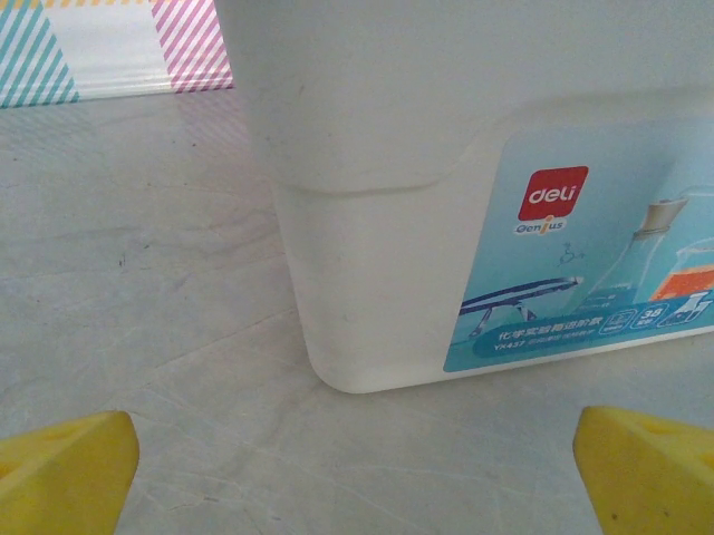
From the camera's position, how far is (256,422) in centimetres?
16.7

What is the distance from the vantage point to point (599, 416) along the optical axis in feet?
0.278

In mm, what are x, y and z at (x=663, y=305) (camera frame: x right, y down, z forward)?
(114, 14, 158)

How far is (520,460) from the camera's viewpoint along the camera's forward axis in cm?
15.5

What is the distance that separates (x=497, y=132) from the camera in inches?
3.69

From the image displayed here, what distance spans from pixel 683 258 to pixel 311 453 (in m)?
0.140

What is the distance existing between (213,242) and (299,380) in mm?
110

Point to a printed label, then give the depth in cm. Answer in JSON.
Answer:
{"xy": [580, 256], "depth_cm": 12.9}

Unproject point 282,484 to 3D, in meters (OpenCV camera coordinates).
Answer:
(-0.023, 0.074, 0.150)

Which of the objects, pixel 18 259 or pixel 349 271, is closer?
pixel 349 271

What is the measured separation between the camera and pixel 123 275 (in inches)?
9.10

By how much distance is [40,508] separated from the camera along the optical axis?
66 millimetres

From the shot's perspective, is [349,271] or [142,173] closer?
[349,271]

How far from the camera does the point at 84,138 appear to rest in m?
0.358

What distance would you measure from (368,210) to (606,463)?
71 millimetres

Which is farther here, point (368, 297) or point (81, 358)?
point (81, 358)

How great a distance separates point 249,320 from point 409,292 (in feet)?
0.338

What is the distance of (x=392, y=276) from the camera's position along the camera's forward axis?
0.123 meters
